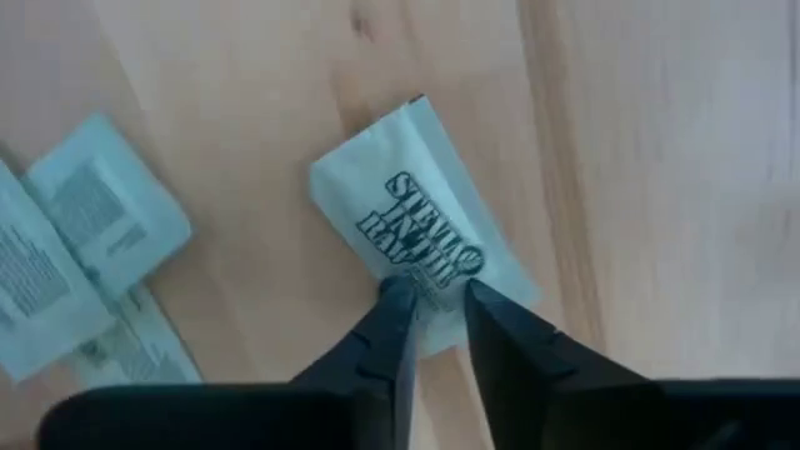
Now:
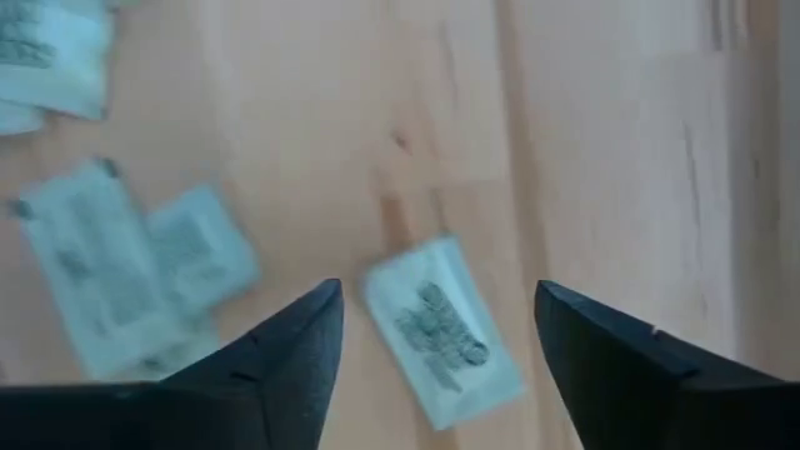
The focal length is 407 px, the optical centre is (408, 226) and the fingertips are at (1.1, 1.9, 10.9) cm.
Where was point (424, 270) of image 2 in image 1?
[388, 153]
